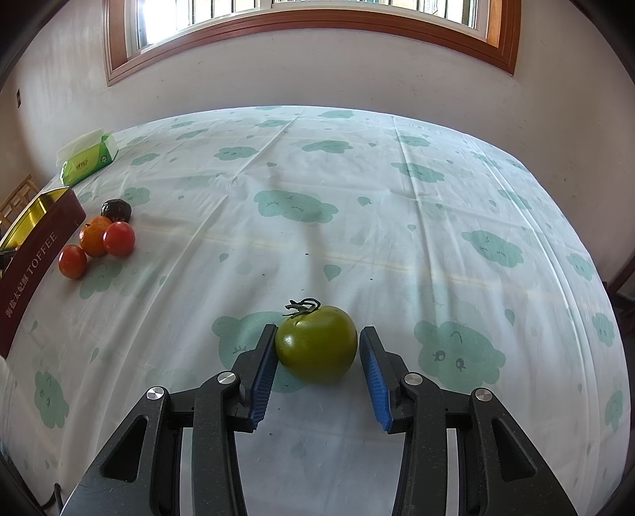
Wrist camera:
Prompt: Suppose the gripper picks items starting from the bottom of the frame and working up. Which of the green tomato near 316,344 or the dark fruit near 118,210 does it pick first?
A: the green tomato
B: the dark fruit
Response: A

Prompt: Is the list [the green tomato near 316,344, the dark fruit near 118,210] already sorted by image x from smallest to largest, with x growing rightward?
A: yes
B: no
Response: B

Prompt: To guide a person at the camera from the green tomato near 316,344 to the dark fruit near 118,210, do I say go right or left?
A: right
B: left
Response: B

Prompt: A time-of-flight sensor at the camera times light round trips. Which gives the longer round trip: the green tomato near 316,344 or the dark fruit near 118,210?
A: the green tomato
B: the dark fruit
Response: B

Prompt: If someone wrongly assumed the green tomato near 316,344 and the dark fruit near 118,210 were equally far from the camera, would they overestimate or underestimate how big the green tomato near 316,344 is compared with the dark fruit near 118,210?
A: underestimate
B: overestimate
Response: B

